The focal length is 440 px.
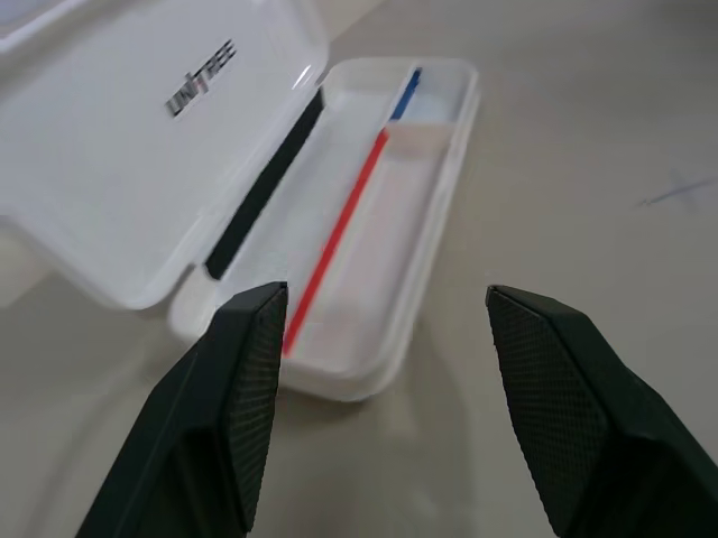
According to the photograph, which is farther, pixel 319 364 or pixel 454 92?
pixel 454 92

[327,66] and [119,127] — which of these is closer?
[119,127]

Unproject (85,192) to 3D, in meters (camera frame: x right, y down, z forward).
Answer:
(-0.092, -0.027, 0.148)

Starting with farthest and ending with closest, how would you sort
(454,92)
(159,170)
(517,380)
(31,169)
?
(454,92)
(159,170)
(31,169)
(517,380)

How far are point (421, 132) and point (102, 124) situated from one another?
0.143m

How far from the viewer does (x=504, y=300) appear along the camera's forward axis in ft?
0.312

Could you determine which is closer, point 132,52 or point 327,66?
point 132,52

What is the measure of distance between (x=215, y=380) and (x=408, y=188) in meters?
0.158

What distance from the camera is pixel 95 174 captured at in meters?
0.151

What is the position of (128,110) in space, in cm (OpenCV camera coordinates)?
(-8.5, -6.0, 16.4)

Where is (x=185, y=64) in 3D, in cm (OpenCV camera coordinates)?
(-7.3, -8.7, 18.6)

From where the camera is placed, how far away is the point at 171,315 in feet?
0.536

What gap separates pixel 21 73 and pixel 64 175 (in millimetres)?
32

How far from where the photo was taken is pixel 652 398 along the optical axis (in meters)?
0.063

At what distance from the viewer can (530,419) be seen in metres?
0.080

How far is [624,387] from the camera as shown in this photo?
64mm

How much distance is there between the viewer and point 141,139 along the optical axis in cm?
16.7

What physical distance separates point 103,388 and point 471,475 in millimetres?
136

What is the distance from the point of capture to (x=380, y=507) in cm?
12.5

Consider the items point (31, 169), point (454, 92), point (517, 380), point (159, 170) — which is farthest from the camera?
point (454, 92)

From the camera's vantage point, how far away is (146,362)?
17.2 cm

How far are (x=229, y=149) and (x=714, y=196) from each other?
0.211 meters
